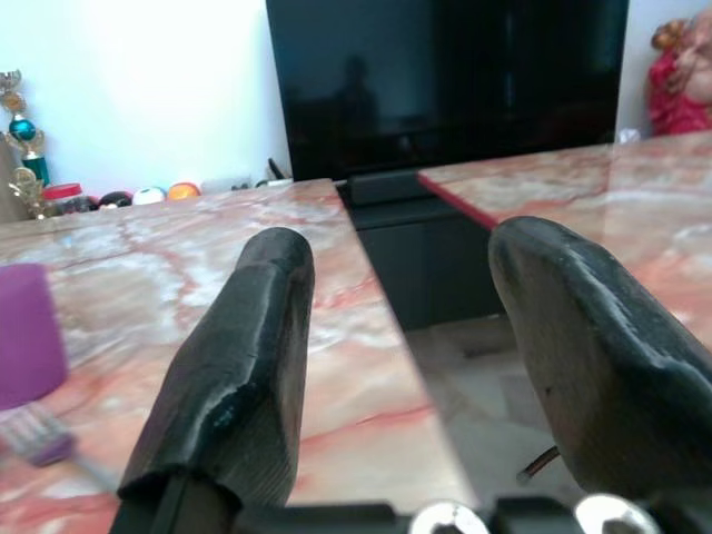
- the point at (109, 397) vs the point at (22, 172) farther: the point at (22, 172)
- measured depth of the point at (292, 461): 2.9 in
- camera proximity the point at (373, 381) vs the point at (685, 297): the point at (373, 381)
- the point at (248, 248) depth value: 3.6 in
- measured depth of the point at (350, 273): 17.9 in
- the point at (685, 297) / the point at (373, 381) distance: 10.7 in
